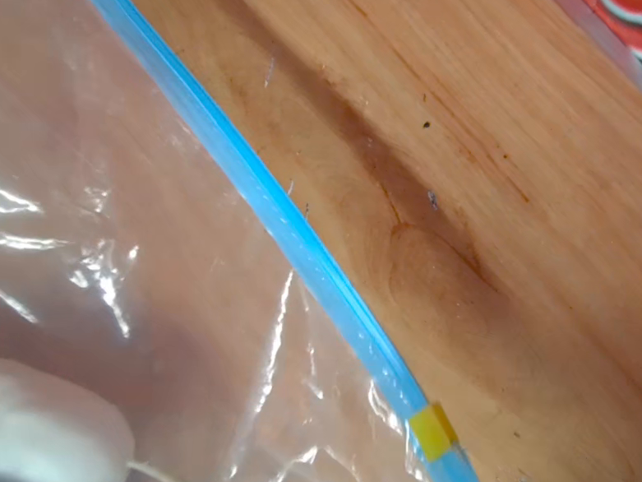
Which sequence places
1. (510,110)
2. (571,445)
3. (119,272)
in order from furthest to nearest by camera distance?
(510,110) > (119,272) > (571,445)

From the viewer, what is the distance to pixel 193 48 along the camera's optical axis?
0.29 metres

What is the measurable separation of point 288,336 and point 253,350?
1.6cm

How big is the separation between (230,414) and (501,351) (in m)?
0.12

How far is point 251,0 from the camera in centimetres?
30.0

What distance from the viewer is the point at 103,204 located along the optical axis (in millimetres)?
267

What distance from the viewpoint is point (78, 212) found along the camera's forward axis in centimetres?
26.7

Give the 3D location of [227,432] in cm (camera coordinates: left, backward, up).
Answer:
(3.6, -23.6, -7.4)

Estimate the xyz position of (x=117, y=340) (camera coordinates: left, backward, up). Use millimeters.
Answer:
(81, -249, -39)

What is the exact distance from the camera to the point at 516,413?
0.23m

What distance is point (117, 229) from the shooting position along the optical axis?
264mm

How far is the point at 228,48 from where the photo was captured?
0.955ft

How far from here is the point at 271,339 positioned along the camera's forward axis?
0.810ft

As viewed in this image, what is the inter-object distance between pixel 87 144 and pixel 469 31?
196 millimetres

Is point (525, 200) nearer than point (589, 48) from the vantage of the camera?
Yes

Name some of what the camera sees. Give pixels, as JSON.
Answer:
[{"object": "yellow-blue slider", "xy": [435, 434]}]

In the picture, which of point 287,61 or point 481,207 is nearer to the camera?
point 481,207

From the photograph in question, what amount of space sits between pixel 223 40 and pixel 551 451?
0.24m
